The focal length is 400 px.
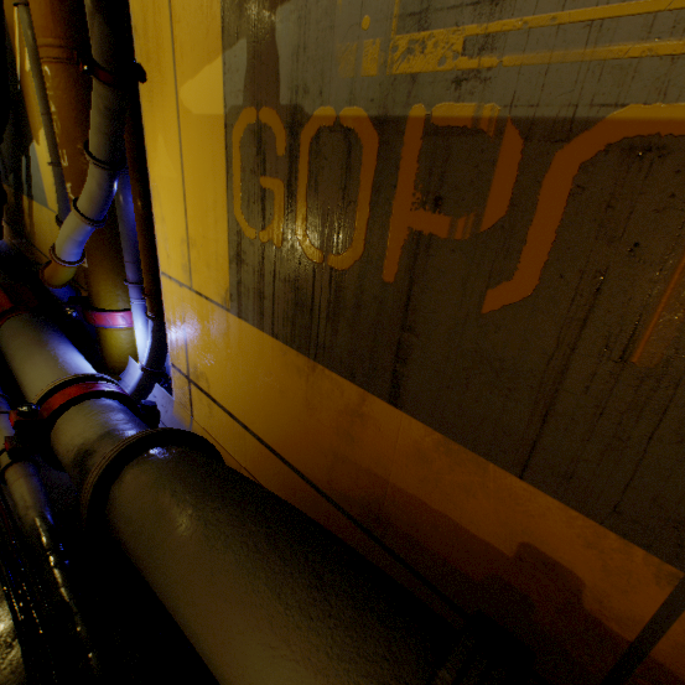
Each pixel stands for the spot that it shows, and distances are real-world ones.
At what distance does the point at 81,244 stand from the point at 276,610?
4309 mm

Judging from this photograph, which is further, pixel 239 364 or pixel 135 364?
pixel 135 364

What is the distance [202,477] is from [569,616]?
6.26ft

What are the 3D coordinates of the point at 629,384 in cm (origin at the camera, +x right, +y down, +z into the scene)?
(101, 15, 142)

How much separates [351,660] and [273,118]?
103 inches

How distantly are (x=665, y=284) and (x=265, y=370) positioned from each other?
245cm

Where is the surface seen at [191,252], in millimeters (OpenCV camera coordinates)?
(-1326, -782, 3460)

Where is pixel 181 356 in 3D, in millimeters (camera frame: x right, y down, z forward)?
(-1736, 154, 4198)

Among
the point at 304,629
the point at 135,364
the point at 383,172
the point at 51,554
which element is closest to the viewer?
the point at 304,629

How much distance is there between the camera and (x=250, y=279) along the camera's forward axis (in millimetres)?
2917

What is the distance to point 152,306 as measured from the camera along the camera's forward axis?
4.60 meters

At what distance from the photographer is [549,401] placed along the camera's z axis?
1.63m

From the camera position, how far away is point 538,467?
1723mm

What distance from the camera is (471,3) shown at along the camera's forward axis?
1505mm

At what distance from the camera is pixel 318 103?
209 cm

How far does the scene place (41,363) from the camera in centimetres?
445

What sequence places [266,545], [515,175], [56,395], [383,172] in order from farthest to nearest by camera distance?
[56,395], [383,172], [266,545], [515,175]

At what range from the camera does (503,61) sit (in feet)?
4.84

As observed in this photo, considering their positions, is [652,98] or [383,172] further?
[383,172]

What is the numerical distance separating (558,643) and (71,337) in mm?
7583

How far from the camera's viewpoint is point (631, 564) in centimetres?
155

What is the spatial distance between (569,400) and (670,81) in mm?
1043

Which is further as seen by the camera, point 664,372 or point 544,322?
point 544,322
